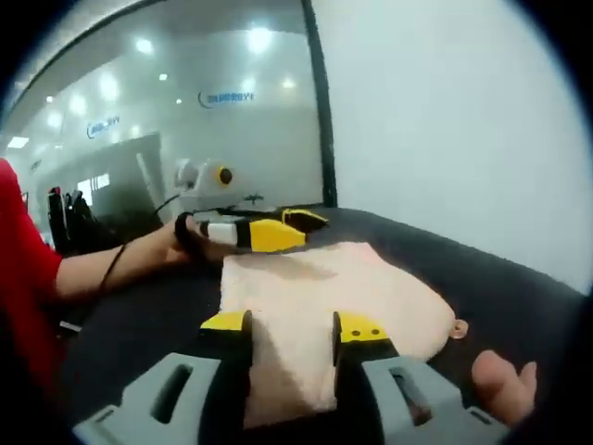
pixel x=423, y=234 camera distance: 41.4 centimeters.
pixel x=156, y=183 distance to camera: 67.4 centimeters.
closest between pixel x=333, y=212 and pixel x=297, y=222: Pixel x=297, y=222.
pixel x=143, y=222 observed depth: 66.7 centimeters.
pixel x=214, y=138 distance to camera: 71.7 centimeters.
